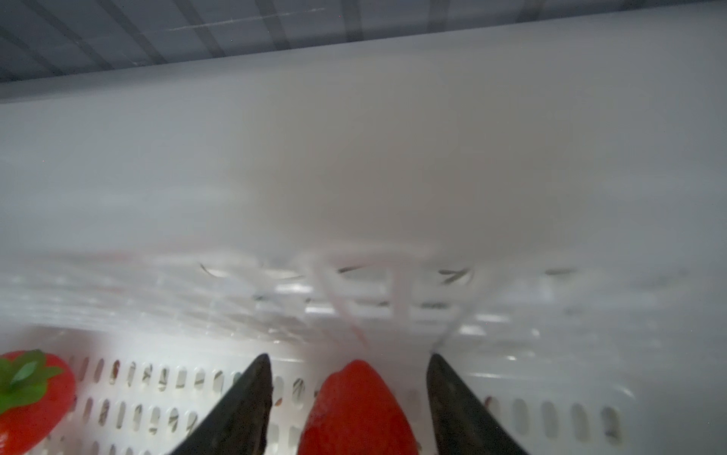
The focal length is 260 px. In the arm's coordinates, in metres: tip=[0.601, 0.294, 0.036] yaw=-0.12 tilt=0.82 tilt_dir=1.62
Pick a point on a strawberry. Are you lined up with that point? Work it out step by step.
Strawberry: at (357, 422)
Where the gripper would land if it went straight down: (354, 368)
Error right in the image ~ 0.004 m
Error up in the image ~ -0.012 m
Image right, in the arm's axes = (cos(yaw), sin(yaw)) = (cos(-0.12), sin(-0.12)) = (0.993, -0.120)
Image up, in the arm's axes = (-sin(yaw), cos(yaw)) = (0.120, 0.993)
Move = error right * image right + error up * image up = 0.004 * (0.993, -0.120) + (-0.012) * (0.120, 0.993) = (0.003, -0.012) m
New position = tip + move = (0.601, 0.294) + (0.003, -0.012) = (0.604, 0.282) m
Distance to move = sqrt(0.003**2 + (-0.012)**2) = 0.012 m
Lined up (within 0.02 m)? 0.012 < 0.02, so yes
